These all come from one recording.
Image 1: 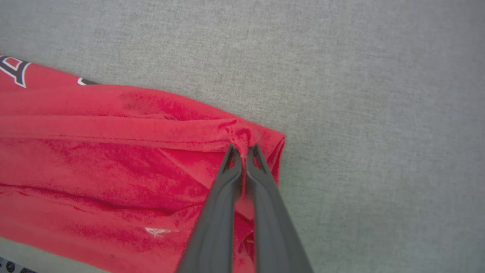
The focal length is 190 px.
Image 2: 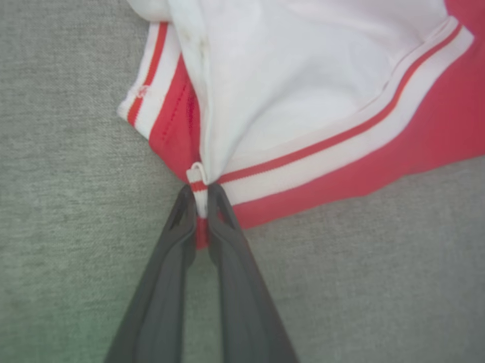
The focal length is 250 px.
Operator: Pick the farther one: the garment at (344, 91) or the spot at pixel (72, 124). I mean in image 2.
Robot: garment at (344, 91)
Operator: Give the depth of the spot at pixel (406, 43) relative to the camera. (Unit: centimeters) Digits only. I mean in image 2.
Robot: 12.9
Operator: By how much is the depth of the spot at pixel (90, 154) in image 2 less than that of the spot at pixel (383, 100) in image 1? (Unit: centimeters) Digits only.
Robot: 5.3
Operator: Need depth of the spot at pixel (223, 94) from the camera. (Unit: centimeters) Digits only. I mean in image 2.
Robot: 9.8
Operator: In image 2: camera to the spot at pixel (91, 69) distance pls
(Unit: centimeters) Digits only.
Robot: 9.5
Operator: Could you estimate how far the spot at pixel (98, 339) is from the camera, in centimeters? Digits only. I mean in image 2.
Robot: 8.7
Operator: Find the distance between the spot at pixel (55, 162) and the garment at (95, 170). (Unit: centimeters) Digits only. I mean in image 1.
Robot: 3.9
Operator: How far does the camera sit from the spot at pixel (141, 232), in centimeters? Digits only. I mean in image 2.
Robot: 9.4
